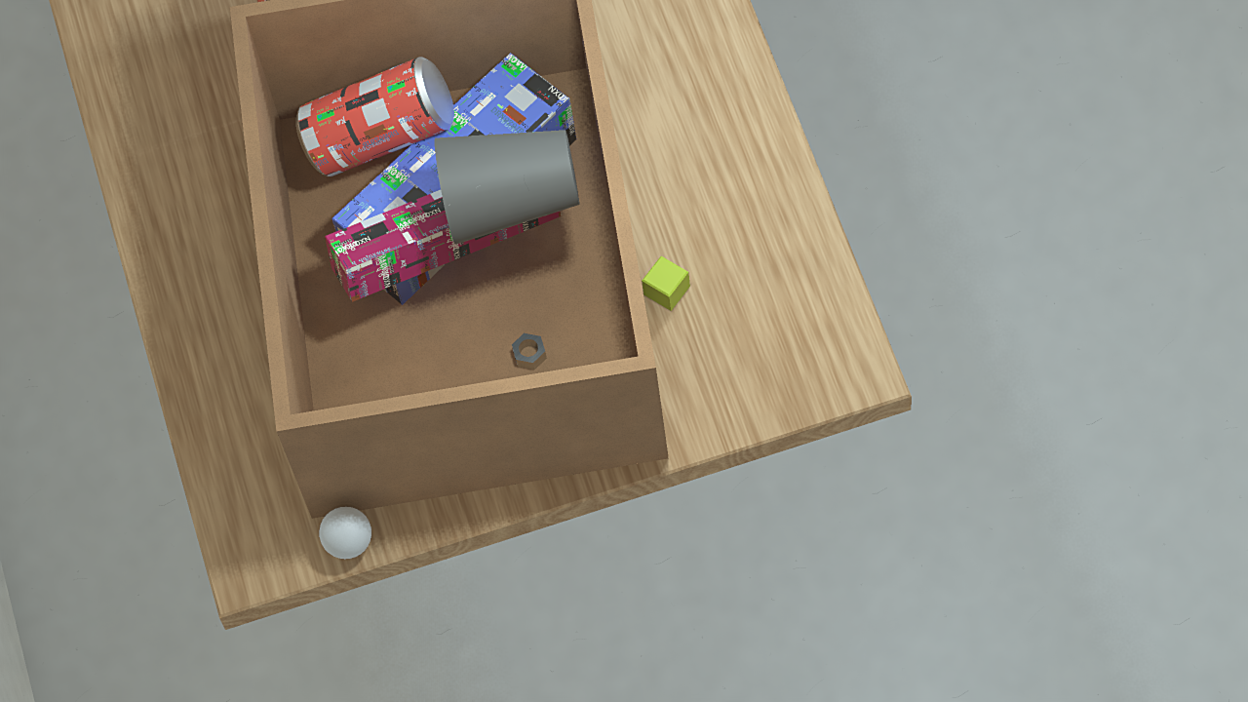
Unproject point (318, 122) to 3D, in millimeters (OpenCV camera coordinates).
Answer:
(-259, -194, 2571)

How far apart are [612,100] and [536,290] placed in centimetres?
19.9

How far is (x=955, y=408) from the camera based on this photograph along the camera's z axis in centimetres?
354.3

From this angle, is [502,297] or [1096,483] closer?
[502,297]

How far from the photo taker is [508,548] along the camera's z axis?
3.503 meters

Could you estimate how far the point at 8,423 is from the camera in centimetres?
362.2

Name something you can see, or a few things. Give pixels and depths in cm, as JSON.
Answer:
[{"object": "nut", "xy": [527, 342], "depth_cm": 256.6}, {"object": "cup", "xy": [503, 179], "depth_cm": 243.3}]

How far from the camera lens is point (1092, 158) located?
3680 mm

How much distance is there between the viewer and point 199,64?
2.727 meters

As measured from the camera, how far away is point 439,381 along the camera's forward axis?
2563 millimetres

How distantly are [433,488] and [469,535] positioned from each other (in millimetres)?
49

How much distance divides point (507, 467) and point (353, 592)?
104.3 centimetres

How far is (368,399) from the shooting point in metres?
2.561

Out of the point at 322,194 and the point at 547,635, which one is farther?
the point at 547,635

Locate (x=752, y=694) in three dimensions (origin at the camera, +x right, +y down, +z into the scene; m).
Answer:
(0.144, 0.385, 3.402)

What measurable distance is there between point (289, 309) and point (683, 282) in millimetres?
335

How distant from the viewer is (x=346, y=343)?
258.6cm
